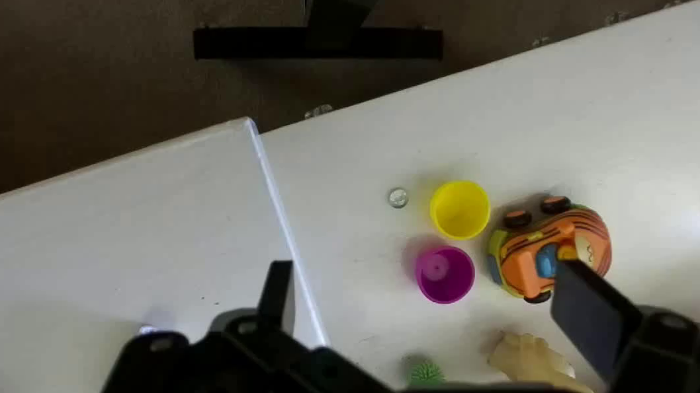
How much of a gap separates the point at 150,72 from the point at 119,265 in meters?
0.947

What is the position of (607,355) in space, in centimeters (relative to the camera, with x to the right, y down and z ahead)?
(6.8, 4.2, 13.1)

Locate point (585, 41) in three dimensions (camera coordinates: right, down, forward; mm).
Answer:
(243, -160, 516)

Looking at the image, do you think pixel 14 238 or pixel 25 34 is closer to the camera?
pixel 14 238

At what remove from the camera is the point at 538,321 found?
1.819ft

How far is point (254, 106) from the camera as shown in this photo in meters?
1.136

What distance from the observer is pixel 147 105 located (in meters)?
1.111

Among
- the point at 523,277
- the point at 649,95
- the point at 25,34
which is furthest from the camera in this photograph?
the point at 25,34

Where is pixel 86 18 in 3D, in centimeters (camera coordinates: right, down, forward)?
(-58.2, -39.3, 106.9)

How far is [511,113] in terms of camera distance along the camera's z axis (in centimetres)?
51.5

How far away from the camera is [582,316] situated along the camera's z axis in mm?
143

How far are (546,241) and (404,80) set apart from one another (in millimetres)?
750

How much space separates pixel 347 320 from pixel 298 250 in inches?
3.78

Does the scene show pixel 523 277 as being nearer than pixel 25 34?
Yes

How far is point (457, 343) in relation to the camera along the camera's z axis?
21.42 inches

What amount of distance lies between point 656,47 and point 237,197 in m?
0.488

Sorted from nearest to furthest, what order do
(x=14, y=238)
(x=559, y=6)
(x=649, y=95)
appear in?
(x=14, y=238)
(x=649, y=95)
(x=559, y=6)

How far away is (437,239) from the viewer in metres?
0.521

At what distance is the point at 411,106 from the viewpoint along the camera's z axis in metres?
0.500

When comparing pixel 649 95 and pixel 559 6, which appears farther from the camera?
pixel 559 6

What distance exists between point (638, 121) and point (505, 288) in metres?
0.230

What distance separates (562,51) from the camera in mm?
514

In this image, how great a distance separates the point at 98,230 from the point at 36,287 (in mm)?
48
